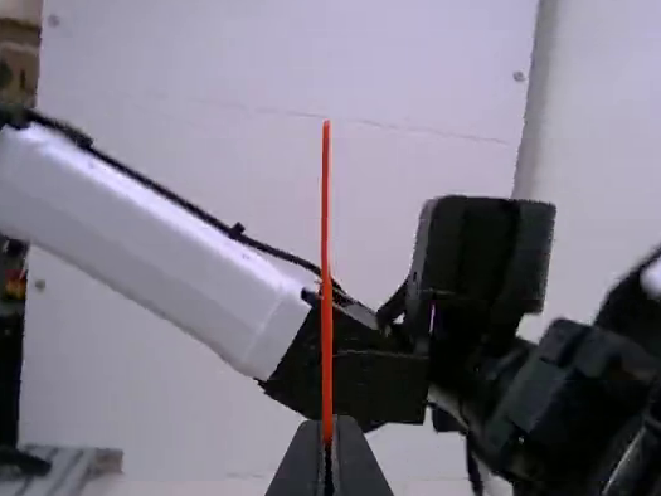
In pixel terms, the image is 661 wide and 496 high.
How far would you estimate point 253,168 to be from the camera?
79.4 centimetres

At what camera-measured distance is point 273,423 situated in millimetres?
824

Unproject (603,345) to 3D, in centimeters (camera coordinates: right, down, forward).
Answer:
(9.5, 3.4, 17.0)

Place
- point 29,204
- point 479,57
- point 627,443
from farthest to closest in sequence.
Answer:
point 479,57, point 29,204, point 627,443

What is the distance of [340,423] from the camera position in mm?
87

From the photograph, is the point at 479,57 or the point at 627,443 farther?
the point at 479,57

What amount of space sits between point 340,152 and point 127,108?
0.337 meters

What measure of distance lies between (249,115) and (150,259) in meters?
0.580

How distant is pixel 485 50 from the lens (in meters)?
0.838

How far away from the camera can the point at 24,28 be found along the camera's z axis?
2521 mm

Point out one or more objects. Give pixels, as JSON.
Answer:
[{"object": "strap", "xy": [326, 208]}]

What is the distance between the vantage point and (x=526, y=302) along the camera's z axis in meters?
0.242

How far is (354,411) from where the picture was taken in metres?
0.242

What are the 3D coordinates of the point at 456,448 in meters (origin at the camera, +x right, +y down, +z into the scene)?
(0.228, 0.365, 0.882)

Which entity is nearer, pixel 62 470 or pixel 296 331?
pixel 296 331

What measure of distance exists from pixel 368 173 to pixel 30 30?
253.0cm

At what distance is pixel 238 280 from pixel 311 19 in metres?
0.662

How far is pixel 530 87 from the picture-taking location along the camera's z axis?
86.4cm
